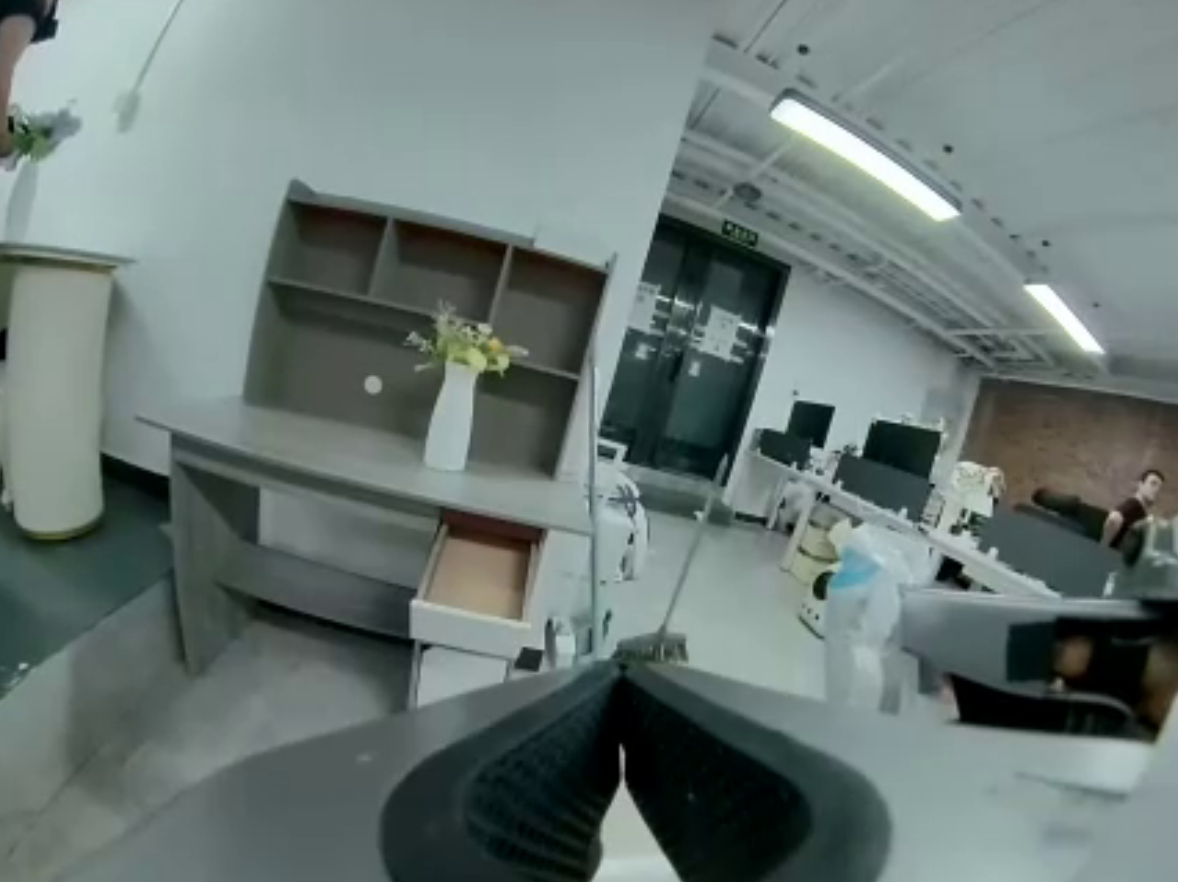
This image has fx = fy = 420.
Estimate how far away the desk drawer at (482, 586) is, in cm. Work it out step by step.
True span: about 20.8 cm
Opposite edges: (424, 575), (530, 595)
Apparent span = sqrt((530 - 424)^2 + (595 - 575)^2) = 108 px
Distance from the camera = focal length * true span / apparent span = 420 * 20.8 / 108 = 80.9 cm
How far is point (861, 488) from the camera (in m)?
2.434
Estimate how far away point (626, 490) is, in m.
1.654
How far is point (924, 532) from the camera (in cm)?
185.0
